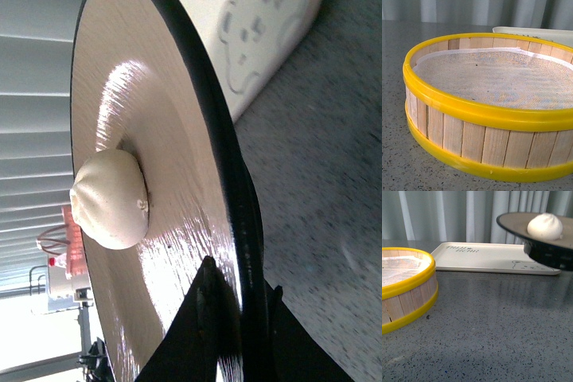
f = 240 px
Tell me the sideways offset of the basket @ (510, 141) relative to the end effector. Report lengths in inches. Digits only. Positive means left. -1.2
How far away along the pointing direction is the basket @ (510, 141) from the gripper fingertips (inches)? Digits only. 2.5
